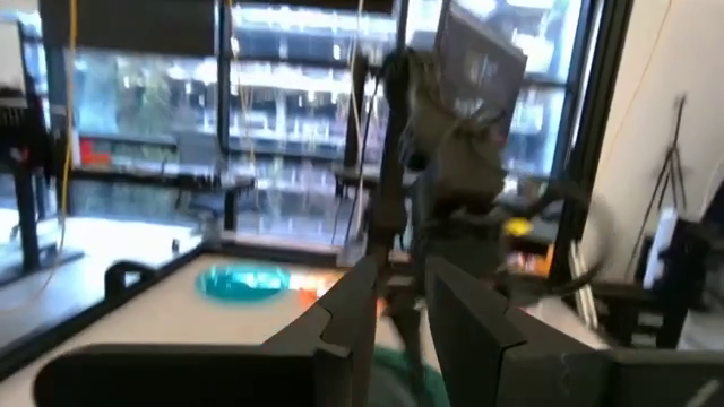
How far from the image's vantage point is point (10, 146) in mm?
1798

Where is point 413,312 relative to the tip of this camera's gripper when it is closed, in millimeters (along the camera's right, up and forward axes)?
(34, -78, 229)

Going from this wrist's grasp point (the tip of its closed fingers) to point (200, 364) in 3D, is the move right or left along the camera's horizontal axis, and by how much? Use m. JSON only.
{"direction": "left", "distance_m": 0.026}

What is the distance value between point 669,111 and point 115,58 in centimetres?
399.9

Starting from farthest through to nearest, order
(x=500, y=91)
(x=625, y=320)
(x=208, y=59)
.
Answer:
(x=208, y=59)
(x=500, y=91)
(x=625, y=320)

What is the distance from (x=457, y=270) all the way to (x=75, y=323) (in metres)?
0.551

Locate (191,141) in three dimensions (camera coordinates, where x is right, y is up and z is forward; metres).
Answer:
(-1.428, 0.538, 3.001)

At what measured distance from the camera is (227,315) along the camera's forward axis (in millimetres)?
524

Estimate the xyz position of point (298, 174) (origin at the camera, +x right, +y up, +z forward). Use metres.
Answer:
(-0.565, 0.274, 3.086)

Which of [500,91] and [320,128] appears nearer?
[500,91]

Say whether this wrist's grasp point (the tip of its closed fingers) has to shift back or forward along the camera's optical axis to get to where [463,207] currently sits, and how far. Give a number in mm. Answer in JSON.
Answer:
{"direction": "forward", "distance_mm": 215}

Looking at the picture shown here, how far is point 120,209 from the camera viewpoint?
10.073 feet

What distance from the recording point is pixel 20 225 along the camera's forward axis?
7.540 ft

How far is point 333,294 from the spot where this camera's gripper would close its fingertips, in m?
0.036

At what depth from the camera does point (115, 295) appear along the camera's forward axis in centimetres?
53.6

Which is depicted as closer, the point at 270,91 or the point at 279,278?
the point at 279,278

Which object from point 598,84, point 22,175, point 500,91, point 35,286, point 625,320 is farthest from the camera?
point 35,286

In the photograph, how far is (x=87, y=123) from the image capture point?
2937 mm

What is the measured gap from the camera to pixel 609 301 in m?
0.703

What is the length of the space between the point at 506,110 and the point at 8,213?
12.314ft

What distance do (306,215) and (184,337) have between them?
8.868 feet

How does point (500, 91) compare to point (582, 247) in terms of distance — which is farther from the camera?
point (500, 91)

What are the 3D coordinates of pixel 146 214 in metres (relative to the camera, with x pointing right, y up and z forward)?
(-1.853, -0.059, 3.079)

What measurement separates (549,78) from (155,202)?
11.103ft

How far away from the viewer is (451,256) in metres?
0.332

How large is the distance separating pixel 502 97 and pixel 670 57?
1.932 metres

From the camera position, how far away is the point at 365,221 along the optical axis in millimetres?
724
